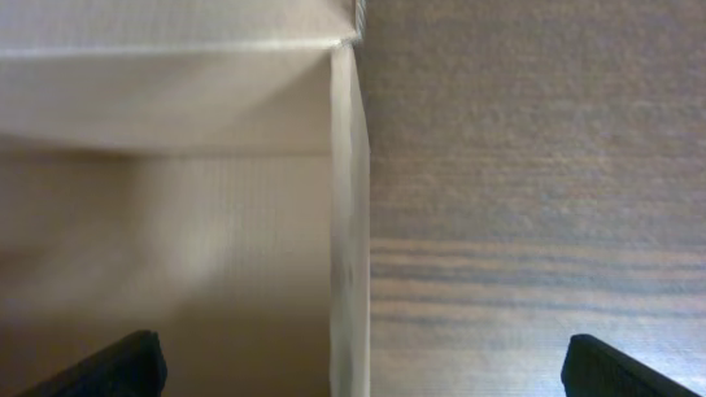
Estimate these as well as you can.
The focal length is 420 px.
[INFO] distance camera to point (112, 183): 0.202 m
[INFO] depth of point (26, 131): 0.165 m
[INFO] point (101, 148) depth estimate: 0.189 m
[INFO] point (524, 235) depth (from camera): 0.184 m
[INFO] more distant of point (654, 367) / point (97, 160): point (97, 160)
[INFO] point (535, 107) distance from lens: 0.189 m
